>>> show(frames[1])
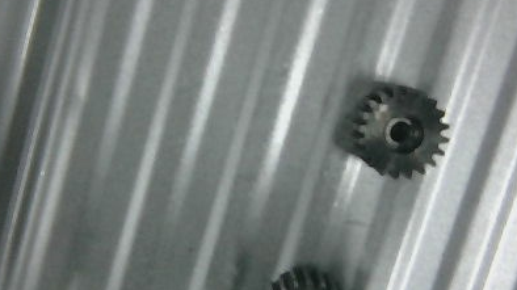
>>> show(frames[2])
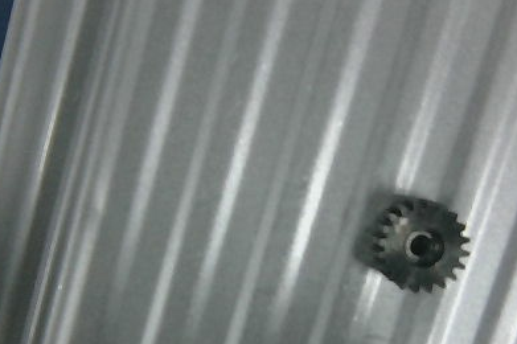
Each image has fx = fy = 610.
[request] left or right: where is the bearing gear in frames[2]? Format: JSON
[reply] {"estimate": "right"}
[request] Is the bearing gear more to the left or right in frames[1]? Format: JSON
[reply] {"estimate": "right"}
